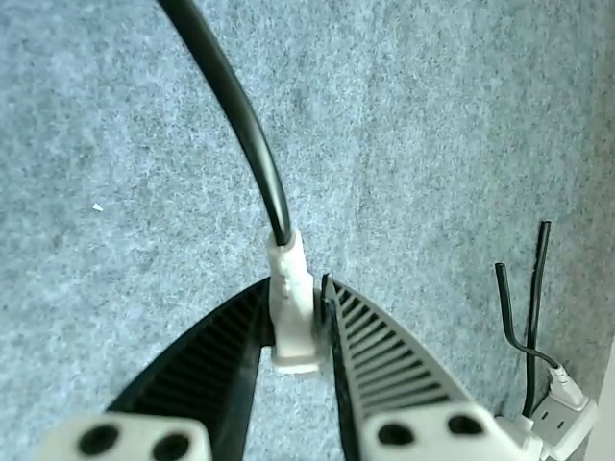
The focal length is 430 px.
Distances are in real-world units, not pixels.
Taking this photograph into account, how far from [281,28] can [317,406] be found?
165 mm

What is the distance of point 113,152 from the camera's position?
0.139 meters

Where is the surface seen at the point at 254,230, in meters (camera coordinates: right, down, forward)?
(-0.021, -0.001, 0.171)

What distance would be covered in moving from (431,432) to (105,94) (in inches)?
5.08

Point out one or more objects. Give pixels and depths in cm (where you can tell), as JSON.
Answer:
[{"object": "glossy black cord", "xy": [232, 115]}, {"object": "plug", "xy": [290, 322], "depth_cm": 11.7}]

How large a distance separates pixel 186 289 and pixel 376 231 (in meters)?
0.090

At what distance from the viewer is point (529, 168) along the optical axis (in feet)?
0.842

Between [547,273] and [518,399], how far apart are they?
90 mm

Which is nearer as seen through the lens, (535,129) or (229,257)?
(229,257)

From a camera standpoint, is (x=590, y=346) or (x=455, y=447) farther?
(x=590, y=346)

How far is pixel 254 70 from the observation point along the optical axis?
0.519ft

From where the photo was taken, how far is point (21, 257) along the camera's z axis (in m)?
0.132

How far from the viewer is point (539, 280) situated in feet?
0.930

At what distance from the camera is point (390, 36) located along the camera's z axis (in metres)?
0.187

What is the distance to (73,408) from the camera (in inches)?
5.85

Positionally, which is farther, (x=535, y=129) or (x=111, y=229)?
(x=535, y=129)

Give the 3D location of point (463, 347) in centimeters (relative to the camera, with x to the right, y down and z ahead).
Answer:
(9.2, 6.8, 25.7)

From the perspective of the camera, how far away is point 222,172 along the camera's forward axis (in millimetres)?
159
